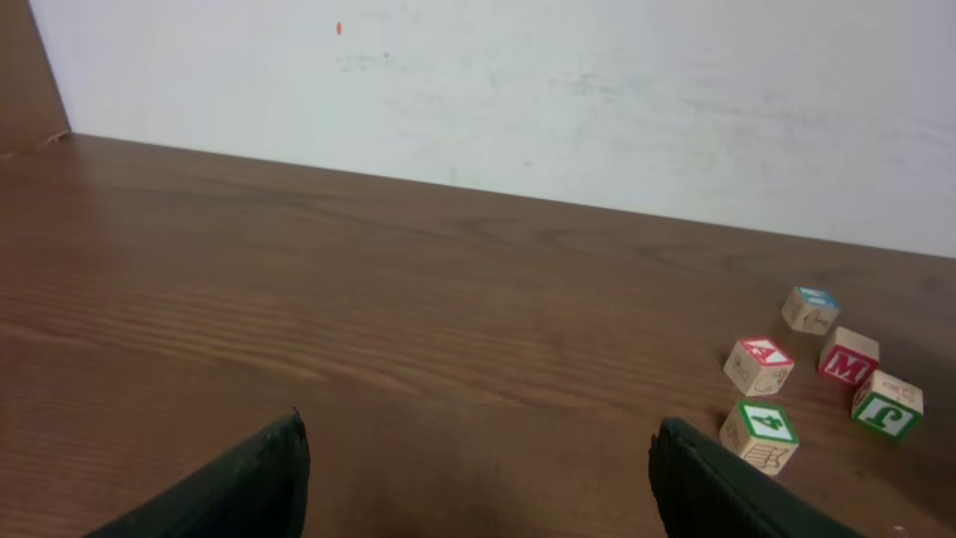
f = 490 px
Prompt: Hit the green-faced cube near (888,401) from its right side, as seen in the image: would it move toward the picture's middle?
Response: Yes.

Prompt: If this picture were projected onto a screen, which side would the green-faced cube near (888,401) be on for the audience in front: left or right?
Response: Right.

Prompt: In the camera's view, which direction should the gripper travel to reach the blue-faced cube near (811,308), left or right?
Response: Right.

